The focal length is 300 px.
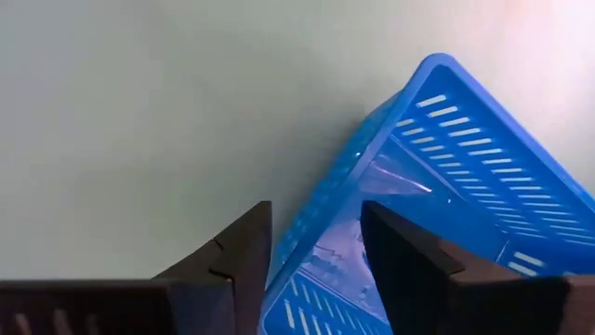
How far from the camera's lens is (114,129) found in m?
0.14

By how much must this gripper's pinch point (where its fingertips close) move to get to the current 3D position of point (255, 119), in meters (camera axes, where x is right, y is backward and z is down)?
(-0.031, -0.045, -0.043)

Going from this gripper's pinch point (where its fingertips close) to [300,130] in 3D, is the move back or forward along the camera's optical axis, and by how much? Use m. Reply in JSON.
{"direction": "forward", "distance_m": 0.052}

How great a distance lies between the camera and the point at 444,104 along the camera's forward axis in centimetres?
11.8

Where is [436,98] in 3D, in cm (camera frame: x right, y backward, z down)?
(5.5, -11.8, -2.7)

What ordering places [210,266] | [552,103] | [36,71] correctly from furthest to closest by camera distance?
[552,103] > [36,71] > [210,266]

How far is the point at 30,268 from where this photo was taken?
134 millimetres

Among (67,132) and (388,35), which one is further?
(388,35)

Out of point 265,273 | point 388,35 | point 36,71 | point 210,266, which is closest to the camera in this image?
point 210,266

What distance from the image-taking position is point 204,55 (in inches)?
5.77

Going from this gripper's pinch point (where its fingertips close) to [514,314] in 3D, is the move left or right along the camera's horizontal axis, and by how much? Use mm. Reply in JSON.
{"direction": "right", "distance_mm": 23}

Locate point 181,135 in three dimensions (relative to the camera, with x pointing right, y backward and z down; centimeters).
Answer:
(-5.5, -14.7, -1.5)

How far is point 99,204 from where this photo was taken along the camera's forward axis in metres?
0.14

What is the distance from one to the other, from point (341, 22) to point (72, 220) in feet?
0.54

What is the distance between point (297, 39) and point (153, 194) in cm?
10.5

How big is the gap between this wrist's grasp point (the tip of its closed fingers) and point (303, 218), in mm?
40

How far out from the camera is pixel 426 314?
0.226ft

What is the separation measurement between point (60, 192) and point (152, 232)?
0.04m

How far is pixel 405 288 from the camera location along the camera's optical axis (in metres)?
0.08

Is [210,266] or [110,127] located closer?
[210,266]

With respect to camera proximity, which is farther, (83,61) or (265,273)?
(83,61)

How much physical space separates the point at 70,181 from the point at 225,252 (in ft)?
0.36

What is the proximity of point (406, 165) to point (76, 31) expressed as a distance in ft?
0.56

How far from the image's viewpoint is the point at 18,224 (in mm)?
132

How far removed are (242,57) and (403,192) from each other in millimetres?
111

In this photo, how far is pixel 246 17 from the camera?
0.492ft

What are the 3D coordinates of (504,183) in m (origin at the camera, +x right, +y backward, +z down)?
(0.102, -0.147, 0.008)
